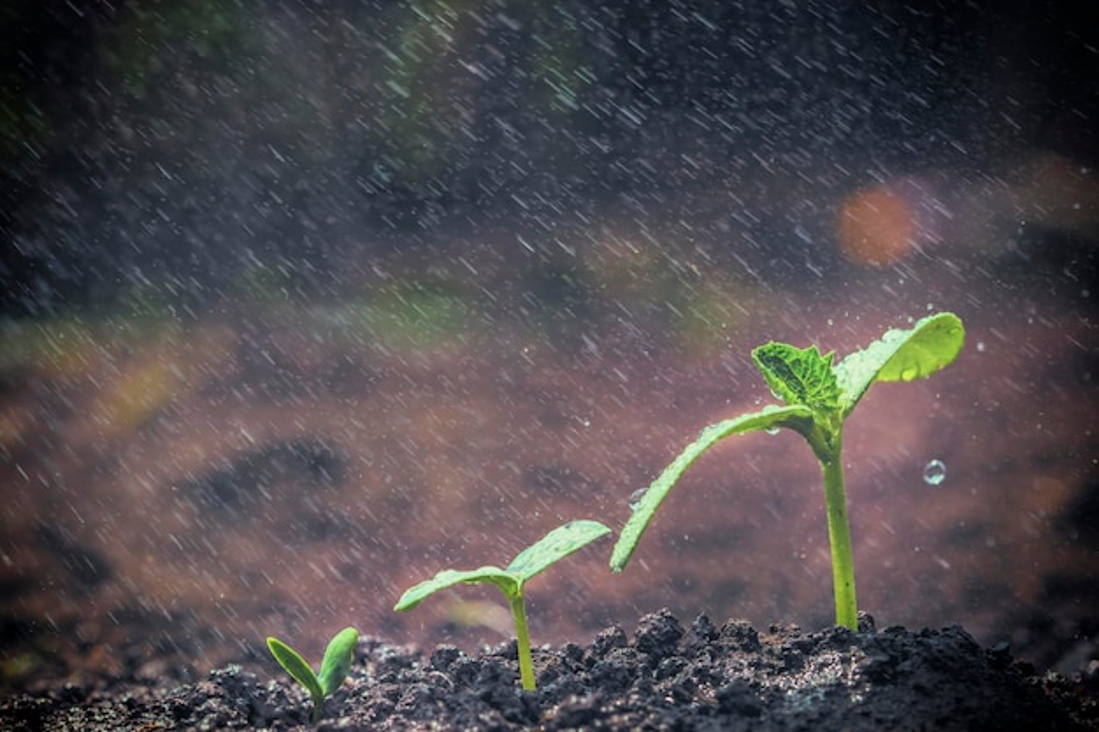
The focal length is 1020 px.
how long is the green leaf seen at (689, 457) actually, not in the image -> 4.8 centimetres.
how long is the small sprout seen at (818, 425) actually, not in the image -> 9.1 centimetres.
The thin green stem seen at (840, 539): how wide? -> 0.5 centimetres.
